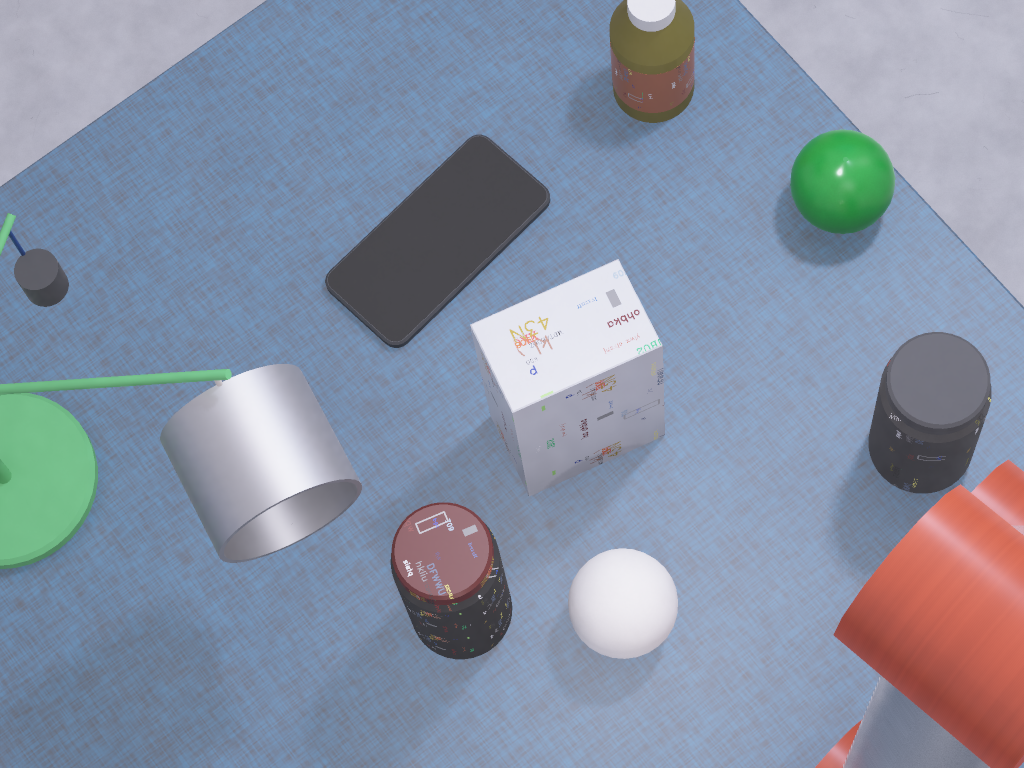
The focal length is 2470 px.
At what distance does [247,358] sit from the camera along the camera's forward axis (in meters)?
1.61

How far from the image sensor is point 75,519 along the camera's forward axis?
156.2cm

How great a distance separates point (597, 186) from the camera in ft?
5.35

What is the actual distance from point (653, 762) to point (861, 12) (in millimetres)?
1185

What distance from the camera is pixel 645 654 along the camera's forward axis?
1.52 m

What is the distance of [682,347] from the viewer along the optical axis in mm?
1589

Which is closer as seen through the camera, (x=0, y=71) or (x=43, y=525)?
(x=43, y=525)

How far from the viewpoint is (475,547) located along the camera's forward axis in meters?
1.41

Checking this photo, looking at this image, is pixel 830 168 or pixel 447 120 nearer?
pixel 830 168

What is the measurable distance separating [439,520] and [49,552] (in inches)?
11.51

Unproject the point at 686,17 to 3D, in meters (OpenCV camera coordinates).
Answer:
(0.111, -0.232, 1.569)

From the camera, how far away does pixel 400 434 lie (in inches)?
62.26

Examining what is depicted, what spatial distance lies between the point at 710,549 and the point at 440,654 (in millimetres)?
180

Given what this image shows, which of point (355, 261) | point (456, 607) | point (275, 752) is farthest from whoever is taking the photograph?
point (355, 261)

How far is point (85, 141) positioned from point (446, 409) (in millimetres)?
315

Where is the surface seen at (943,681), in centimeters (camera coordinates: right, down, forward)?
(16.8, 11.6, 96.4)

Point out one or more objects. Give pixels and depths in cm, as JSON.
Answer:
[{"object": "ball", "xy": [623, 603], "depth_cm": 146.6}, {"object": "phone", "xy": [437, 240], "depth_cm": 161.7}]

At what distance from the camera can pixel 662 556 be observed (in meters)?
1.54
